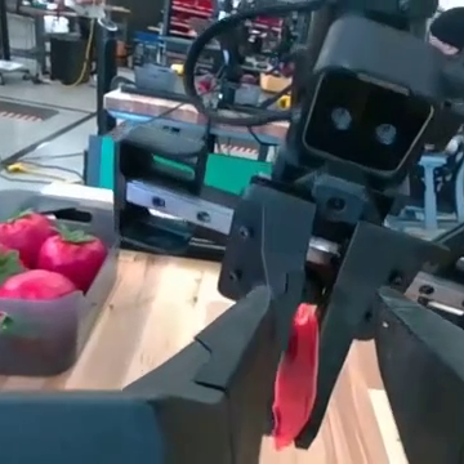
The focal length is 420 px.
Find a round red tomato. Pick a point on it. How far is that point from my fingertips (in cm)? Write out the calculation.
Where the fingertips would meet: at (328, 308), depth ~ 11.0 cm
Round red tomato: at (74, 251), depth ~ 40.5 cm
Ahead = object depth - fingertip depth = 40.5 - 11.0 = 29.5 cm
Right of the fingertips ~ -22.1 cm
Down from the fingertips ~ -0.3 cm
Distance = sqrt(ahead**2 + right**2 + down**2) = sqrt(29.5**2 + (-22.1)**2 + (-0.3)**2) = 36.9 cm
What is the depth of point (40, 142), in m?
3.314
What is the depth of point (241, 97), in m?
1.649
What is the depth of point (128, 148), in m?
0.172
